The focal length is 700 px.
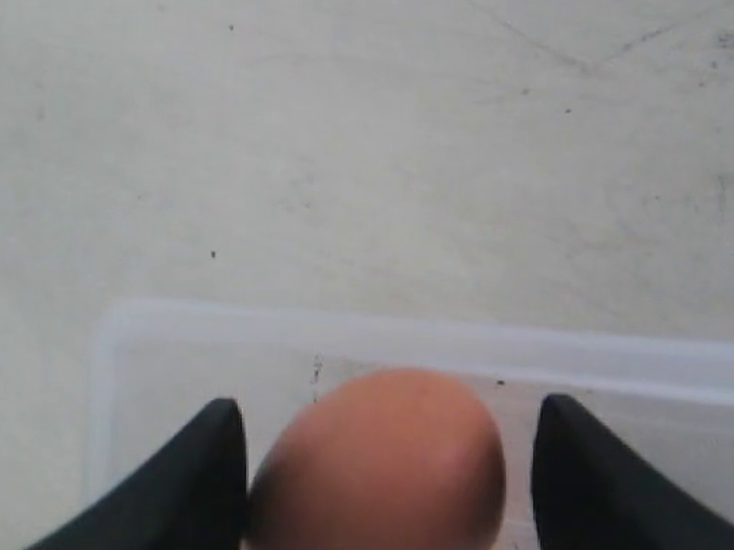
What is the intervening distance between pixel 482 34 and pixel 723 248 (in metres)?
0.068

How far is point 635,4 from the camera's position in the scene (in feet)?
0.455

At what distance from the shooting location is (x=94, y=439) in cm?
20.0

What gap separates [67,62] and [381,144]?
0.360 ft

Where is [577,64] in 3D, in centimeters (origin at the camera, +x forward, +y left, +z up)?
(14.3, -4.4, 4.4)

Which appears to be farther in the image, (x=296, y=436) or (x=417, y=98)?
(x=417, y=98)

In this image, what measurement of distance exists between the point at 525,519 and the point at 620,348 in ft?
0.215

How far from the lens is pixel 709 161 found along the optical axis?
0.131 meters

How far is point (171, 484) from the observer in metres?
0.087

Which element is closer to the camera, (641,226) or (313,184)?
(641,226)

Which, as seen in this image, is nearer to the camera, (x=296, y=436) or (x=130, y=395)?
(x=296, y=436)

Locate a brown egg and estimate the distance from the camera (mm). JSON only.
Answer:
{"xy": [376, 496], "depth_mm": 106}

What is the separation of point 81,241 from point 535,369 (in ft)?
0.446

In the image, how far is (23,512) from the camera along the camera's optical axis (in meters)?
0.212

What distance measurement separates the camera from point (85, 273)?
0.670 feet

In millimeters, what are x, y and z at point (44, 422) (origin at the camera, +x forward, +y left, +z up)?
(209, 94, -43)

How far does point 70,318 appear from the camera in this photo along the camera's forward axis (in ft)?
0.677

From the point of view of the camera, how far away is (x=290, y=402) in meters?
0.171
